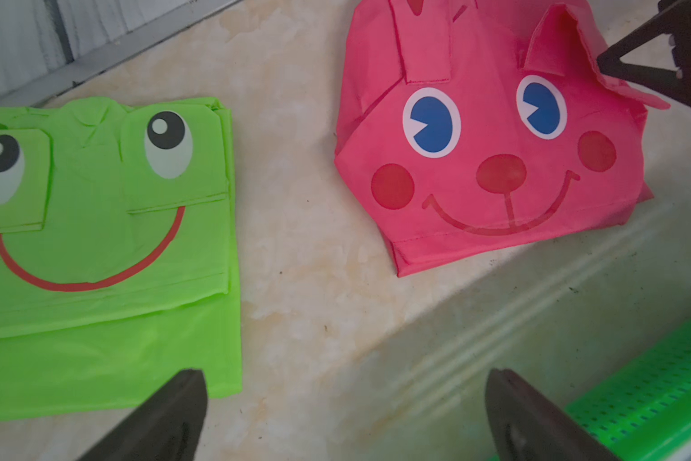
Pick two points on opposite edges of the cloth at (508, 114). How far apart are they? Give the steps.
True span ≈ 26.0 cm
Opposite edges: (342, 87), (641, 137)
Span in pixels = sqrt((641 - 342)^2 + (137 - 87)^2) = 303 px
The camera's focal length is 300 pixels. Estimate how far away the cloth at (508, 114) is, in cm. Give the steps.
Depth = focal length * true span / span in pixels = 300 * 26.0 / 303 = 25.7 cm
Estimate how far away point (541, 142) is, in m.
0.253
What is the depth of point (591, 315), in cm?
24.6
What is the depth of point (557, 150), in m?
0.253
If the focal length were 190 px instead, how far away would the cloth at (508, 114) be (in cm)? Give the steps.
Depth = focal length * true span / span in pixels = 190 * 26.0 / 303 = 16.3 cm
